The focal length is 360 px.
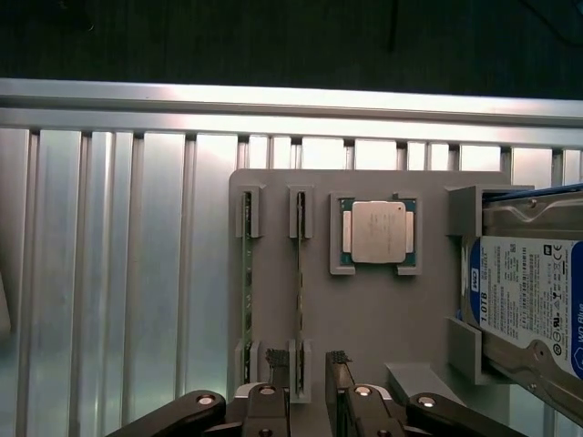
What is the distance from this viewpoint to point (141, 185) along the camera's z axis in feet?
0.89

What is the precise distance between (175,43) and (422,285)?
3.769 feet

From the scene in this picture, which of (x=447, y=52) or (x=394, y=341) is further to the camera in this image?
(x=447, y=52)

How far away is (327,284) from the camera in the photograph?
10.23 inches

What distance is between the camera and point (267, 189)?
0.865 ft

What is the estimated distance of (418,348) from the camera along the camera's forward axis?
0.856 ft

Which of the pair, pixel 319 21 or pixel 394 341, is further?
pixel 319 21

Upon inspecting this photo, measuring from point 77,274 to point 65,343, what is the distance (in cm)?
5.3

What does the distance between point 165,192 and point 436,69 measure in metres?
1.13

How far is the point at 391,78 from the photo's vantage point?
1.13 metres

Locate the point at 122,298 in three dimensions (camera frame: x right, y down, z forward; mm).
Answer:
(-126, 57, 268)

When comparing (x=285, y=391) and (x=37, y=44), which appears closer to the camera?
(x=285, y=391)

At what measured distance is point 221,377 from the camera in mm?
265

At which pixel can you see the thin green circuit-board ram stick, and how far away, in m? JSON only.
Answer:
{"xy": [299, 291], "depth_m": 0.247}

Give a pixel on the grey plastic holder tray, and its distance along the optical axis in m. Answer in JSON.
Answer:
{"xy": [364, 320], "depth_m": 0.260}

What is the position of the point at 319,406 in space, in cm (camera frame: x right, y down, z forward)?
(2.1, 13.3, 25.7)

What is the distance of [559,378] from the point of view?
16.3cm

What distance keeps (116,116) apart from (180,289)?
13.9cm

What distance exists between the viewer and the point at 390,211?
0.25 metres
